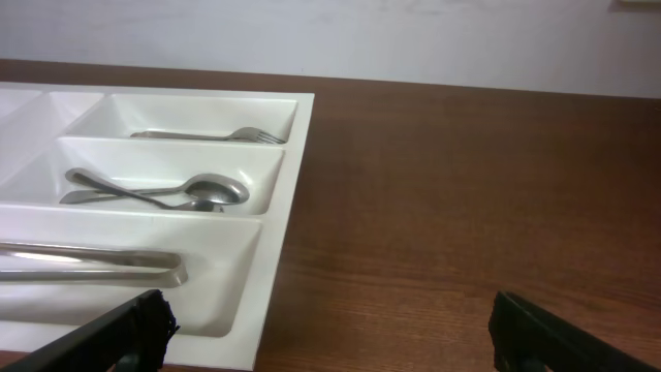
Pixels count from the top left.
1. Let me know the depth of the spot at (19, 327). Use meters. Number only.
0.217
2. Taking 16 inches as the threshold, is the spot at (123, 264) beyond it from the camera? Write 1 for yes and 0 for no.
0
